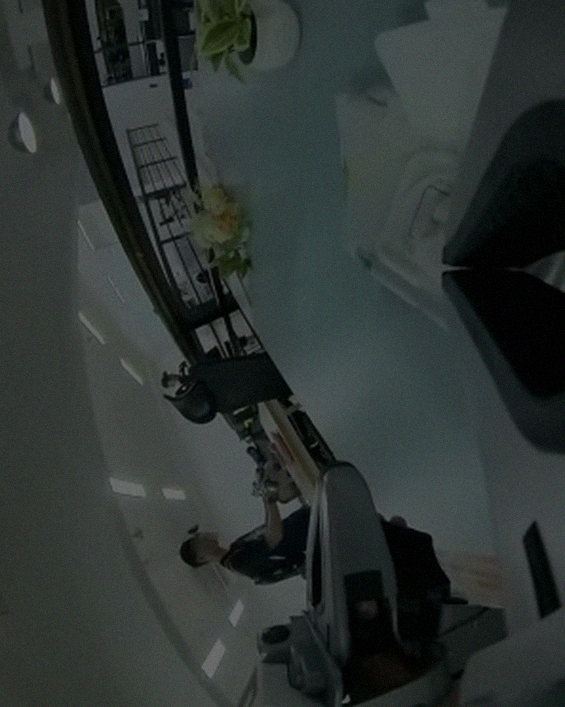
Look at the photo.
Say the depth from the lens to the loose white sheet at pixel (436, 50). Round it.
5cm
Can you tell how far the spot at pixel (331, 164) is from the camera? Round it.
20cm
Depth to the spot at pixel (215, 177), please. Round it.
52cm
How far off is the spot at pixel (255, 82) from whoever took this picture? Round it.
22cm
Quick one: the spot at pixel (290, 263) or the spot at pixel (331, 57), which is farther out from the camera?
The spot at pixel (290, 263)
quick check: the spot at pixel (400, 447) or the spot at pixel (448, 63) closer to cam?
The spot at pixel (448, 63)
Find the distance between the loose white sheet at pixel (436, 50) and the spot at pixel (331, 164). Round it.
15cm
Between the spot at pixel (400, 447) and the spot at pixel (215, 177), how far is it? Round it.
59cm
